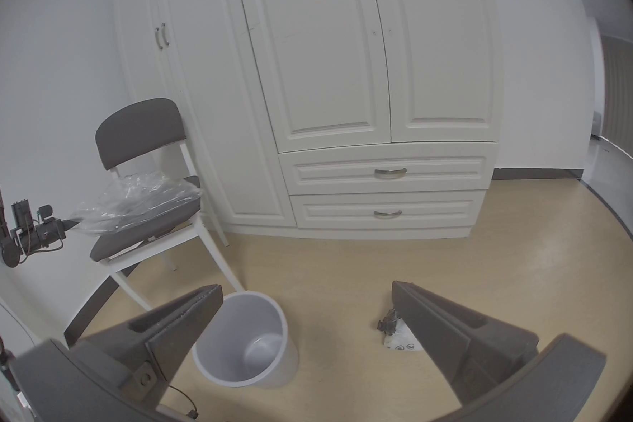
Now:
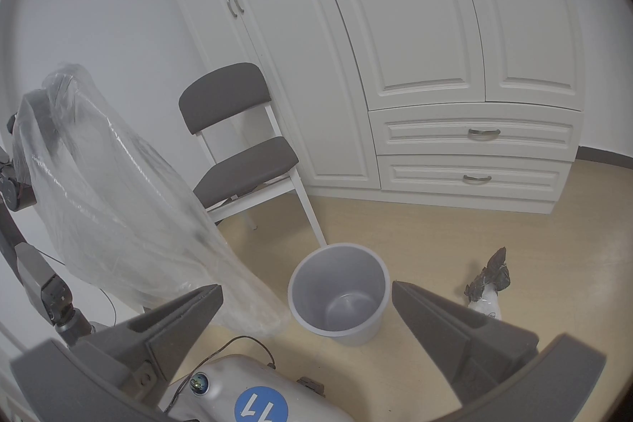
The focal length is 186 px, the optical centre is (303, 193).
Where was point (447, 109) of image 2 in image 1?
[353, 151]
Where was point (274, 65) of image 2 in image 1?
[191, 102]
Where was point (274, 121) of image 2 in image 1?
[188, 159]
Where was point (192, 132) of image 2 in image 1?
[106, 167]
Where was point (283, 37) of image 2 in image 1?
[201, 75]
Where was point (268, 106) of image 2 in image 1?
[183, 144]
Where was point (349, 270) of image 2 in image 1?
[257, 315]
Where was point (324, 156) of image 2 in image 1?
[240, 196]
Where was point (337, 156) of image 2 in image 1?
[252, 195]
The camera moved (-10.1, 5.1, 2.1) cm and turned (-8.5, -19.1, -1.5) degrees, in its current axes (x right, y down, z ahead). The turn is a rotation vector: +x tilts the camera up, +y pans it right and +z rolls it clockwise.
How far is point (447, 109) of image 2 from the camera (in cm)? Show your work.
Match in image 1: (353, 151)
Lens distortion: too large to triangulate
Depth by eye ≈ 46.7 cm
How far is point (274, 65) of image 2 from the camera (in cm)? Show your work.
Match in image 1: (191, 102)
Lens distortion: too large to triangulate
Depth by eye ≈ 68.0 cm
